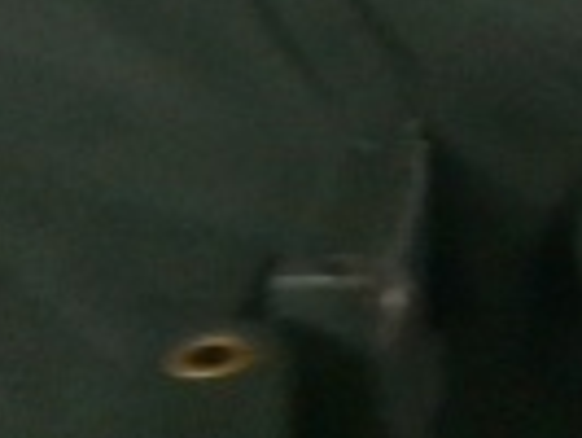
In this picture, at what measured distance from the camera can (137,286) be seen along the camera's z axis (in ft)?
0.430

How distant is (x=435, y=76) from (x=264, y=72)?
1.06 inches

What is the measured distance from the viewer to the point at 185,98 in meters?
0.142

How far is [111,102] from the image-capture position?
0.147 metres

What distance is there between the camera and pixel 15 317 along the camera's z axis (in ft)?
0.441

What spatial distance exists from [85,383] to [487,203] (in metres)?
0.055

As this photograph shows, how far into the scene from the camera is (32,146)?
14.9cm

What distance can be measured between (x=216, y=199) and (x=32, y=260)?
0.027 m

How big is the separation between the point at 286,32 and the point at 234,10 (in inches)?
0.42

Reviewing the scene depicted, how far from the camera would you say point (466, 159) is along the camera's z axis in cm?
11.4

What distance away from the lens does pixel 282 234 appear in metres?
0.124

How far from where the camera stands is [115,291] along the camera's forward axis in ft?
0.432

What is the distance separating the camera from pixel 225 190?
13.2 centimetres

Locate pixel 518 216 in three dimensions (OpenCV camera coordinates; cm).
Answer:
(2.6, 0.0, 10.6)

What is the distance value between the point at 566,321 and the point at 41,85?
92 mm

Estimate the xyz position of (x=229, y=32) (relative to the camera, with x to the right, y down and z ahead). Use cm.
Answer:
(-0.9, -2.8, 14.7)

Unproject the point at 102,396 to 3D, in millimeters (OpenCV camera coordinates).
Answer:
(-22, 21, 124)
